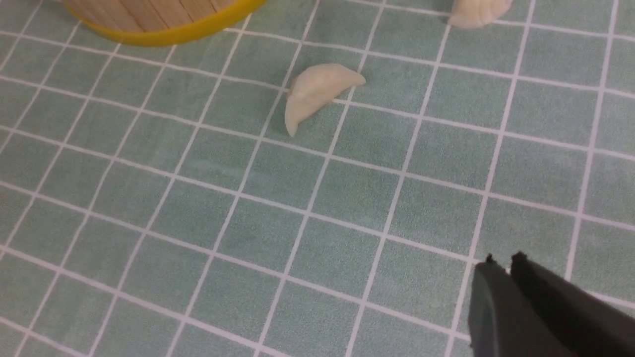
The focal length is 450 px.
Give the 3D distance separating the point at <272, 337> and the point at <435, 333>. Just about 0.088 metres.
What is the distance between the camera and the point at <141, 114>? Close to 0.327 metres.
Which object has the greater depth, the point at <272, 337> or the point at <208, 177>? the point at <208, 177>
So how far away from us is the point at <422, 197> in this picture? The depth is 0.261 metres.
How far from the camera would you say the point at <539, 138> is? It's 0.259 metres away.
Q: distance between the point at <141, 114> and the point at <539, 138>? About 0.264 metres.
